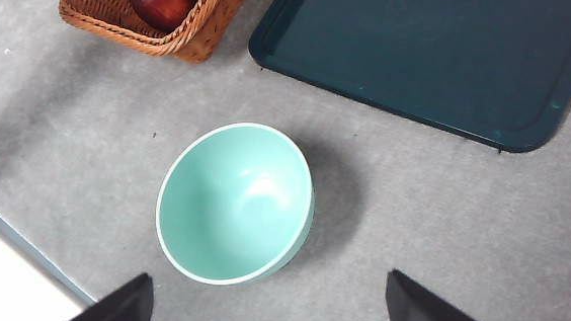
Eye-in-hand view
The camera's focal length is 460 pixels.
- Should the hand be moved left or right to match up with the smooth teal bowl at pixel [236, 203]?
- left
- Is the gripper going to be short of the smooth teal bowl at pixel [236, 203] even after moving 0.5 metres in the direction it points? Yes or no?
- no
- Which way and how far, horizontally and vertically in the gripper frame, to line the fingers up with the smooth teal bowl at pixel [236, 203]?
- left 0.028 metres / down 0.086 metres
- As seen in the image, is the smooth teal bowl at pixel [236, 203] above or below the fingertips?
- above
